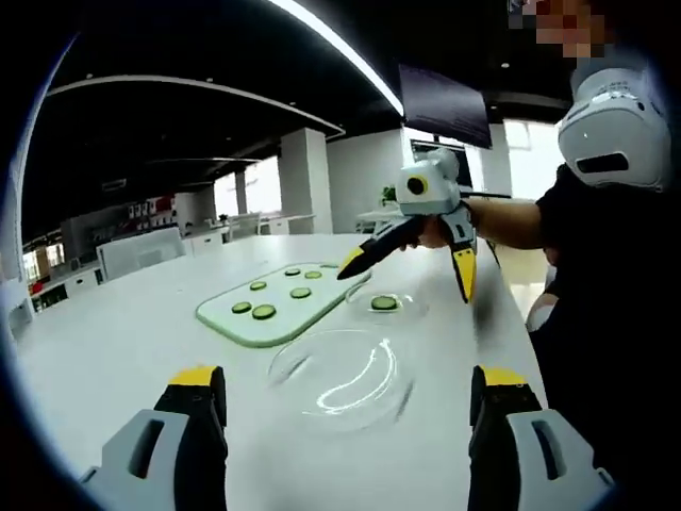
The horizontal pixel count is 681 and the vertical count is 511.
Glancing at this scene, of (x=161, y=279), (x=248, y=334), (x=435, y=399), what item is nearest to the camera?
(x=435, y=399)

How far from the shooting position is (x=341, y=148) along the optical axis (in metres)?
5.044

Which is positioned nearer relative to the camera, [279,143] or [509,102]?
[509,102]

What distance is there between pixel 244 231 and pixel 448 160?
9.526 feet

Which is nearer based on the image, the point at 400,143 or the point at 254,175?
the point at 400,143

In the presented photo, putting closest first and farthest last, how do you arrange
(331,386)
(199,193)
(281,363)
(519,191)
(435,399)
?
1. (435,399)
2. (331,386)
3. (281,363)
4. (519,191)
5. (199,193)

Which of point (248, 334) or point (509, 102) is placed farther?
point (509, 102)

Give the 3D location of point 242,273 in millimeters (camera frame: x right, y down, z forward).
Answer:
(-255, 32, 503)

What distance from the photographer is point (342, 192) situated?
526.0 cm

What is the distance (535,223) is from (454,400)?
0.341 m

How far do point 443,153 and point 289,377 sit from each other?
0.988 feet

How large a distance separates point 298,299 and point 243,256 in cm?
49.5

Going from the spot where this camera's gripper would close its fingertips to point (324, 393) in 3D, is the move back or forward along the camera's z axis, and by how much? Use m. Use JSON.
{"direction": "forward", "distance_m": 0.027}

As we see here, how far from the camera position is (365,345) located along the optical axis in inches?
8.36

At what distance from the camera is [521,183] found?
3.414 metres

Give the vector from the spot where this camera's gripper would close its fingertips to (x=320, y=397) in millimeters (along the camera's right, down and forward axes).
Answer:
(-18, 54, 22)

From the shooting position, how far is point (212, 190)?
216.60 inches

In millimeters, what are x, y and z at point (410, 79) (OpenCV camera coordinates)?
(269, -773, 705)

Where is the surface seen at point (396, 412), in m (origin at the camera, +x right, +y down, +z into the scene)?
(0.034, 0.105, 0.127)

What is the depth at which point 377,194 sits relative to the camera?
489.3cm

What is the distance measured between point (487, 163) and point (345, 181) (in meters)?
3.307

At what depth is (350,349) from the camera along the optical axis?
0.207 metres

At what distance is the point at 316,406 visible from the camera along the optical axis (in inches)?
5.42

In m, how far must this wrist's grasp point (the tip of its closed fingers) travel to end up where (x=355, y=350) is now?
0.089

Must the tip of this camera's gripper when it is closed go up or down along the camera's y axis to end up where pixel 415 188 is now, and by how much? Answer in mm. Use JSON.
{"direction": "up", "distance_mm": 137}

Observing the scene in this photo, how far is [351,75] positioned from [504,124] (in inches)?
132.67

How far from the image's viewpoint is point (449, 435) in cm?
9.7
